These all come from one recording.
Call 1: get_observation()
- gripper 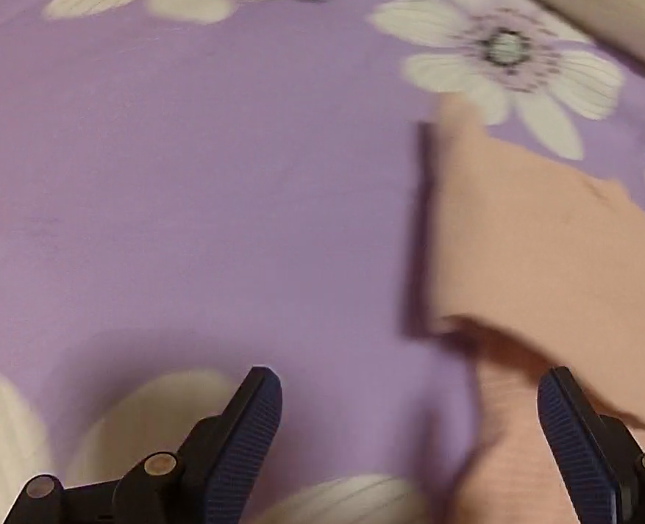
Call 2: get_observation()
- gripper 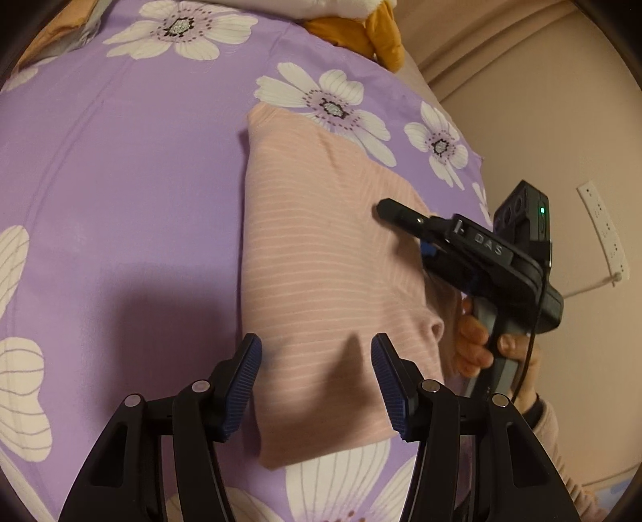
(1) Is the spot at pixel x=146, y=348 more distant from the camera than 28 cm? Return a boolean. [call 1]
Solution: false
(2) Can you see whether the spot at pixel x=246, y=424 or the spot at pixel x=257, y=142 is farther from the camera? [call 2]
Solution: the spot at pixel x=257, y=142
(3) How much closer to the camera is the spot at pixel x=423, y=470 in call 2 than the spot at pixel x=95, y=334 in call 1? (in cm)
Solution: 11.4 cm
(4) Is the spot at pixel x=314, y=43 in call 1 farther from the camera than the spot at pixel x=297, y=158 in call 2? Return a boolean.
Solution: true
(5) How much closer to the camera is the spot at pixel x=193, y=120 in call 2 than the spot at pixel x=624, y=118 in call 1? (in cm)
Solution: 19.5 cm
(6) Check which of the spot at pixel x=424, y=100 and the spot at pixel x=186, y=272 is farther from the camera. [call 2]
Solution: the spot at pixel x=424, y=100
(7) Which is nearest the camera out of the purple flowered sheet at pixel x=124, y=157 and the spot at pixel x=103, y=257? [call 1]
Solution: the spot at pixel x=103, y=257
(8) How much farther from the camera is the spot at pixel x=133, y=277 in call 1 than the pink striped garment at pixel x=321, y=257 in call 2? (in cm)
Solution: 2.7 cm
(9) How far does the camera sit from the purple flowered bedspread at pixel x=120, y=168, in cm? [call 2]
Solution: approximately 11.5 cm
